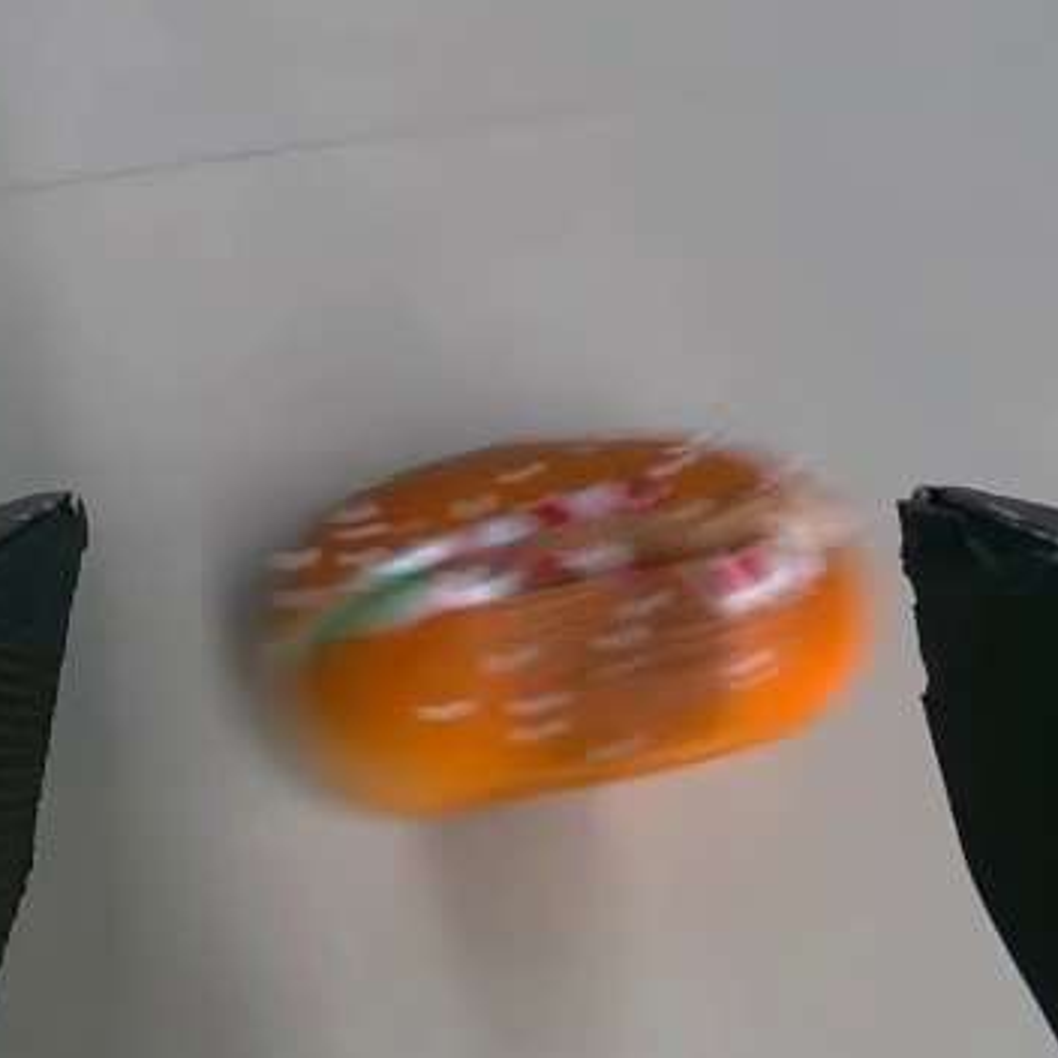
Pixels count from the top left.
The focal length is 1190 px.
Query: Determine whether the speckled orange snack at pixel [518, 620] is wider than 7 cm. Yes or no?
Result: No
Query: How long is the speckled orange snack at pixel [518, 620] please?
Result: About 7.8 cm
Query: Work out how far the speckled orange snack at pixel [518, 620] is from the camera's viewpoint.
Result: About 14.3 cm
